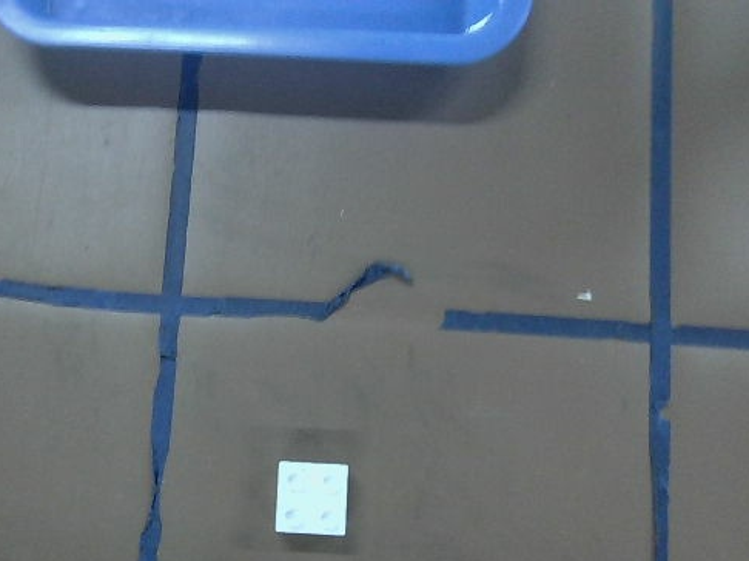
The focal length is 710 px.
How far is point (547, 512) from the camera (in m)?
0.340
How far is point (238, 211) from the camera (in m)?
0.362
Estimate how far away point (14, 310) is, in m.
0.361
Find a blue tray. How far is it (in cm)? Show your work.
Pixel: (407, 31)
Edge pixels: (13, 32), (518, 32)
Size in pixels = 518 − 13 = 505 px
True size ≈ 24.1 cm
Depth = focal length × true size ÷ size in pixels = 710 × 24.1 ÷ 505 = 33.9 cm
